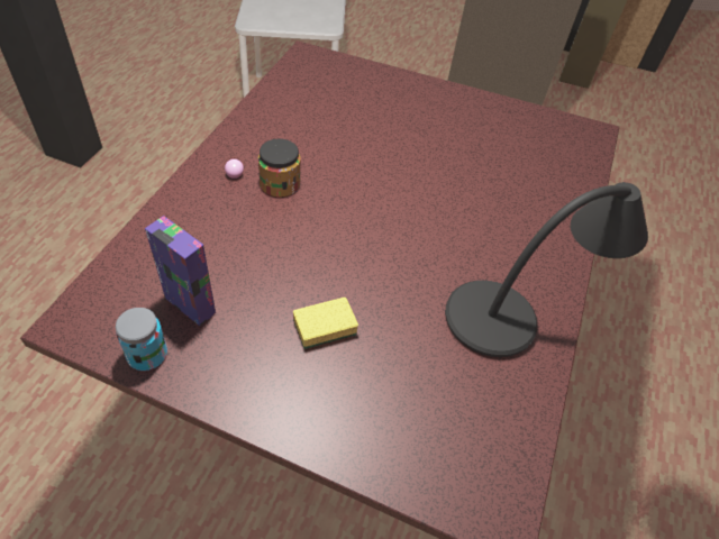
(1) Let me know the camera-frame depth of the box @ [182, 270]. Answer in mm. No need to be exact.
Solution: 901 mm
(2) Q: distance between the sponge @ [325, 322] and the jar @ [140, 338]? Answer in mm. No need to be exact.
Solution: 303 mm
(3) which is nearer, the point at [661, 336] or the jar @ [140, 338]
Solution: the jar @ [140, 338]
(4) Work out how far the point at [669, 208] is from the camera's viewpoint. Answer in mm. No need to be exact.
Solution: 2510 mm
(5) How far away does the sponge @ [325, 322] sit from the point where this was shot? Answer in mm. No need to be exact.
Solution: 999 mm
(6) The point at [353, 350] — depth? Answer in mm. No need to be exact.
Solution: 1005 mm
